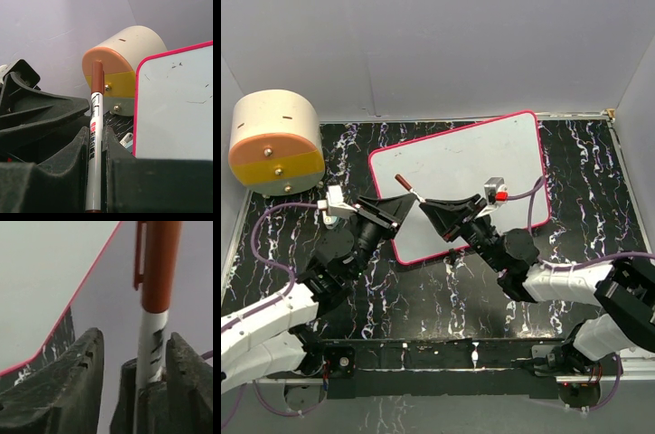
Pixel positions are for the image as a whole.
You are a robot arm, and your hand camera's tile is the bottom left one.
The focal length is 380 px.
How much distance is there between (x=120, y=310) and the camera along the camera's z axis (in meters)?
0.825

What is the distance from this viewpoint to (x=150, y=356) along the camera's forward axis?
5.97 inches

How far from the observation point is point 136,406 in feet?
0.538

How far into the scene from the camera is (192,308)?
0.775m

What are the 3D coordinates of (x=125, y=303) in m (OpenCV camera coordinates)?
(0.044, -0.052, 0.824)

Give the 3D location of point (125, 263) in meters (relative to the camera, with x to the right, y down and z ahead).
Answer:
(0.045, -0.144, 0.840)

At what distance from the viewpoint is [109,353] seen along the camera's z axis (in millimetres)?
815

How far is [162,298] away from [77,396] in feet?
0.177

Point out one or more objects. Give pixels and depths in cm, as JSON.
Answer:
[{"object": "capped marker", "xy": [158, 255], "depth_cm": 12.4}]

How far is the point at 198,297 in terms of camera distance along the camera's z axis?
774 millimetres

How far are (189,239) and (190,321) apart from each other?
17.9 centimetres

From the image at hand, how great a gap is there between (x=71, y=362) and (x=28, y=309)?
318 millimetres

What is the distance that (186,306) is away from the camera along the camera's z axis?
0.779 m

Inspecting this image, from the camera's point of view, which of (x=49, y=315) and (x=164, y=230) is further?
(x=49, y=315)

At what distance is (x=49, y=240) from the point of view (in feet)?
1.152

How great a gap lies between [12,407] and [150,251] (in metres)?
0.069

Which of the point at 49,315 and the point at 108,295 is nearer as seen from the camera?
the point at 49,315
